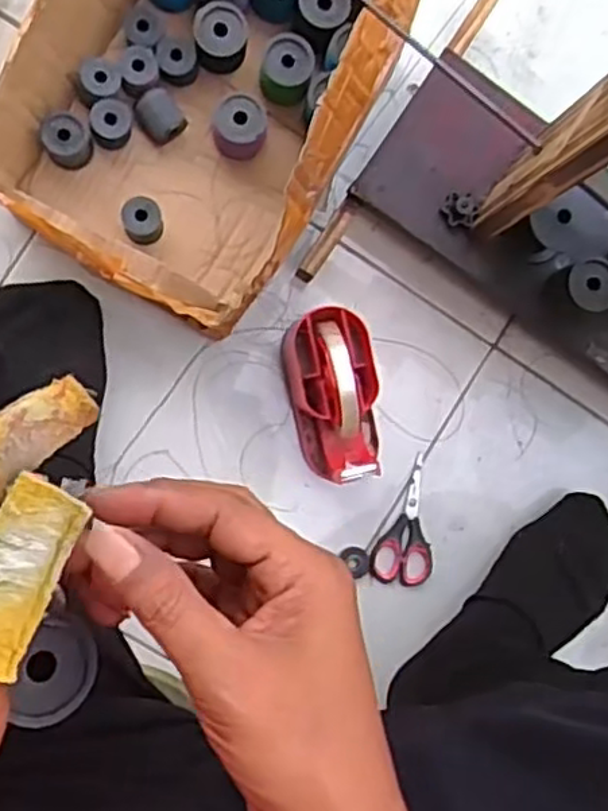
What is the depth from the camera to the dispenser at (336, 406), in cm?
70.8
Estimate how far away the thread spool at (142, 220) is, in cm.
71.2
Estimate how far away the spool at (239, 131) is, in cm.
71.9
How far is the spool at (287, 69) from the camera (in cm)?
71.5
